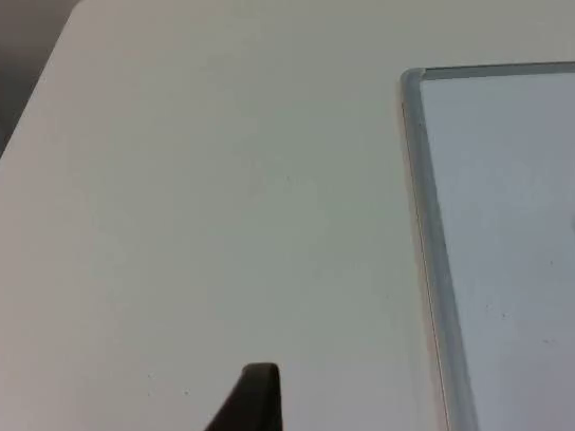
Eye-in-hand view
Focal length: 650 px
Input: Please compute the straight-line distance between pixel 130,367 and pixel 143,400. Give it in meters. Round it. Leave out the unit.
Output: 0.03
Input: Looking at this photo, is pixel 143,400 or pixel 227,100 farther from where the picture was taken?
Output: pixel 227,100
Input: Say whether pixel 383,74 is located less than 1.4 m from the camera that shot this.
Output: yes
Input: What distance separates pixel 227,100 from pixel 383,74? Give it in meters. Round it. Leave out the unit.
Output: 0.15
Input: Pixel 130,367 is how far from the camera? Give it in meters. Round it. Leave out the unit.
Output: 0.43
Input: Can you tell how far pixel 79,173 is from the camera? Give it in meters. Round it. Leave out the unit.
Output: 0.55
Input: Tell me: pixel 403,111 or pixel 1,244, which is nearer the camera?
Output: pixel 1,244
